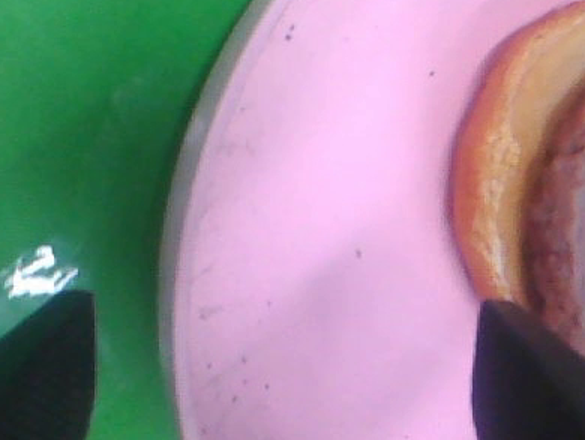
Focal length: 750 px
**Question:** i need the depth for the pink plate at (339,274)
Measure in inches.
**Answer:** 7.7 inches

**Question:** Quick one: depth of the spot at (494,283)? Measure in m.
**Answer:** 0.212 meters

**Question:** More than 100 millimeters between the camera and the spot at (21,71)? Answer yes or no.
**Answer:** Yes

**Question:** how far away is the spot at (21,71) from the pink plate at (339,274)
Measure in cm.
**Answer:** 9.2 centimeters

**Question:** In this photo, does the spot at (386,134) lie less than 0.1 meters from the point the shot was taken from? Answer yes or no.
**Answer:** No

